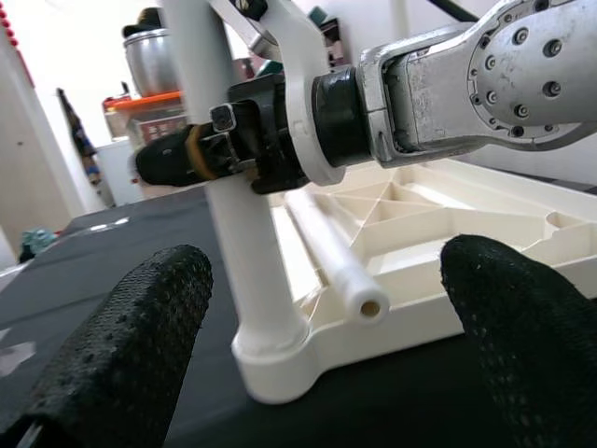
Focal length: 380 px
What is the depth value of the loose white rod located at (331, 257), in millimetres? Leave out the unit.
280

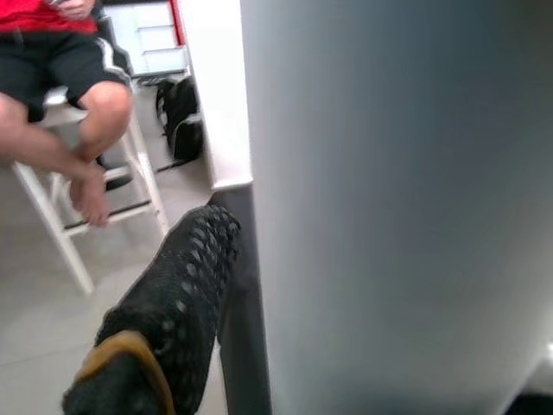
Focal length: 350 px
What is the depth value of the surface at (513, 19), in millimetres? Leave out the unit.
92

